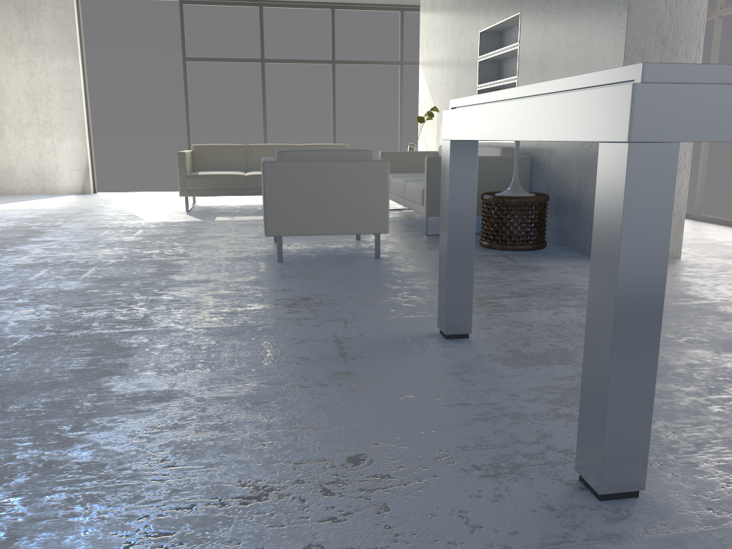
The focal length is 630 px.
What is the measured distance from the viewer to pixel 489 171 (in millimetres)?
4700

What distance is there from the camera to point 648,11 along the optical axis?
352cm

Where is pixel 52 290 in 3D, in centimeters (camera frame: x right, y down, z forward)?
(-152, 8, 308)

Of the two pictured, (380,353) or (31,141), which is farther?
(31,141)

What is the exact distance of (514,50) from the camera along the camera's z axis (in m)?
5.15

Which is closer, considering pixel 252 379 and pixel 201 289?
pixel 252 379

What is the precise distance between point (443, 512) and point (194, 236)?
385 centimetres

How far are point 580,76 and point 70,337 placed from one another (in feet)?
6.48

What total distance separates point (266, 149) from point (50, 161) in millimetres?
3286

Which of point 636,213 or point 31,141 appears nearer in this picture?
point 636,213

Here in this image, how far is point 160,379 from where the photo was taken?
195 centimetres

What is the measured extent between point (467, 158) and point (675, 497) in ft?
4.17

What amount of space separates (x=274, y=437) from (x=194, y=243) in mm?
3113

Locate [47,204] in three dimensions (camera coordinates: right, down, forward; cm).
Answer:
(-358, -79, 712)

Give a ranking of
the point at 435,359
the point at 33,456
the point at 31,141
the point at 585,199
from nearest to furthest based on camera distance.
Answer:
the point at 33,456, the point at 435,359, the point at 585,199, the point at 31,141

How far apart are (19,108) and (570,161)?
23.1 ft

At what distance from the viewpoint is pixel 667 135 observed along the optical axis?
3.75 feet

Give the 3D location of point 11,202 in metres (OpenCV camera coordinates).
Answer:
(-4.08, -0.83, 7.29)

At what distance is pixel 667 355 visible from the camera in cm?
216

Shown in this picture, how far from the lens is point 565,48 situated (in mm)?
4209

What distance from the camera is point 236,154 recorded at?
6879 mm

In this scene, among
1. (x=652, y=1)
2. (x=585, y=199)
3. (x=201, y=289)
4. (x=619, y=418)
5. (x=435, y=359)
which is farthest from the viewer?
(x=585, y=199)

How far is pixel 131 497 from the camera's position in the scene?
1306 millimetres
